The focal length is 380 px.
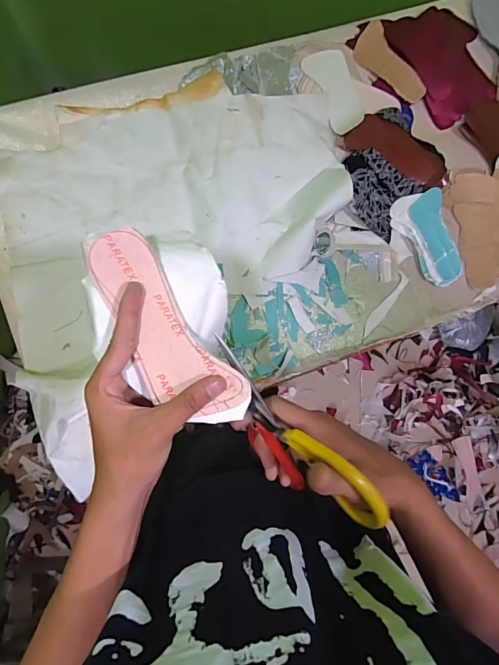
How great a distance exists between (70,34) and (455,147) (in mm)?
1197

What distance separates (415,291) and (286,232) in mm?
273

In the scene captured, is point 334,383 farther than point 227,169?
Yes

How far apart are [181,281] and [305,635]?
24.8cm

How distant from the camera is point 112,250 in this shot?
0.29m

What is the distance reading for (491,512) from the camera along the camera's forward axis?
1.53 meters

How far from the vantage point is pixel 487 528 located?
1.53 m

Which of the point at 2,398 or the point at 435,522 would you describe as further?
the point at 2,398

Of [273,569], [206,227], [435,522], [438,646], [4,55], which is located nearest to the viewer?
[438,646]

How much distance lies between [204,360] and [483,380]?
158.4 cm

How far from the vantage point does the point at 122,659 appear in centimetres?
22.9

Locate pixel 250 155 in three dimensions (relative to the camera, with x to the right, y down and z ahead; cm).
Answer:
(0.2, -31.1, 67.5)

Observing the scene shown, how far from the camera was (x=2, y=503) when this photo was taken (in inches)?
48.16

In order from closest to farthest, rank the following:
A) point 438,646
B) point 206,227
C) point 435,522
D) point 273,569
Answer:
point 438,646 < point 273,569 < point 435,522 < point 206,227

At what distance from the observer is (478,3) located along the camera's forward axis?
75.8 centimetres

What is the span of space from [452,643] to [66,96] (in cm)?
85.4

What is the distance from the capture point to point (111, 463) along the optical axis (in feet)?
0.92

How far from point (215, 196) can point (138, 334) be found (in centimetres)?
43.4

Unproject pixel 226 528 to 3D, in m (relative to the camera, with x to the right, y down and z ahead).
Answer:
(-0.020, 0.173, 0.341)

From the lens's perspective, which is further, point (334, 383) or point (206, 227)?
point (334, 383)

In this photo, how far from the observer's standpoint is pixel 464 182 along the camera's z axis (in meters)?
0.73

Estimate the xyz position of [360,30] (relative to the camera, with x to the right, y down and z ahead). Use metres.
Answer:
(0.210, -0.574, 0.730)

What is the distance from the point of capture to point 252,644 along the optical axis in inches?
8.61
